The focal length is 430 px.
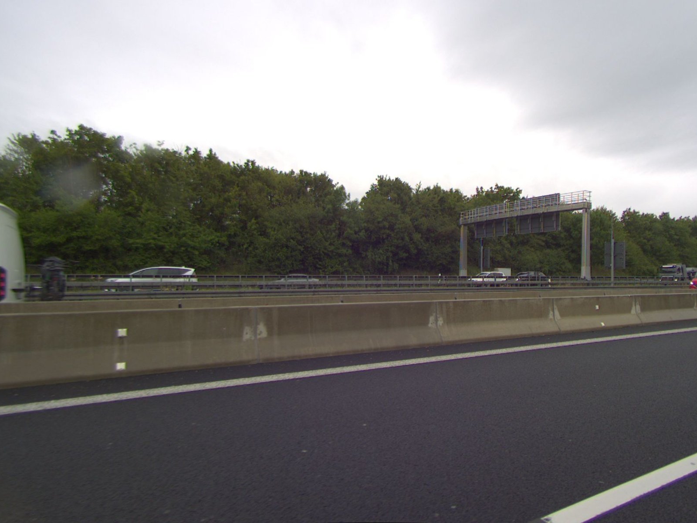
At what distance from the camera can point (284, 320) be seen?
690 cm

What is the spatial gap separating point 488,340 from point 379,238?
42.3m

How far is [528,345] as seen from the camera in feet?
25.6

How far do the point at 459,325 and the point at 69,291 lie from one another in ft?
27.1

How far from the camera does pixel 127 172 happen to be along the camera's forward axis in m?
40.1

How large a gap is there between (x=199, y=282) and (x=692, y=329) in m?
21.5

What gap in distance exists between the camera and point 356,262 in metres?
48.5

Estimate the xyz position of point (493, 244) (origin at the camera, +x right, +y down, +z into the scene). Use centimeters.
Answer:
(2066, -228, 5981)

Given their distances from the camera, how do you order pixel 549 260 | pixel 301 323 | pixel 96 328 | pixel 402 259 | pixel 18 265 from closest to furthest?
1. pixel 96 328
2. pixel 301 323
3. pixel 18 265
4. pixel 402 259
5. pixel 549 260

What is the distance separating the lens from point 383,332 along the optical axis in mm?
7583

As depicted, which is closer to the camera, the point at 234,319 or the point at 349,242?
the point at 234,319

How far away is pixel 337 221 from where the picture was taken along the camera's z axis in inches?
2056

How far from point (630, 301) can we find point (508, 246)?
5115 centimetres

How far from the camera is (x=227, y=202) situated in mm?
43660

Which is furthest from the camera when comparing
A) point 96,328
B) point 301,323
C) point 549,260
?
point 549,260

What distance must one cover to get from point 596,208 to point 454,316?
70.3 meters

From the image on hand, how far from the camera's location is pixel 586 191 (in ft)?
123

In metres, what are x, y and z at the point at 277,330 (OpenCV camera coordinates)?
(-1.10, 1.04, 6.79)

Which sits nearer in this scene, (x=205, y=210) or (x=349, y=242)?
(x=205, y=210)

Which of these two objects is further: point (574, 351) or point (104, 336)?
point (574, 351)

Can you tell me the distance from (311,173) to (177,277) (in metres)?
29.9

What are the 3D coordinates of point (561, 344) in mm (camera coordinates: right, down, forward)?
(4057, 1510, 7901)

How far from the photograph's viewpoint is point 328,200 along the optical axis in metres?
47.9
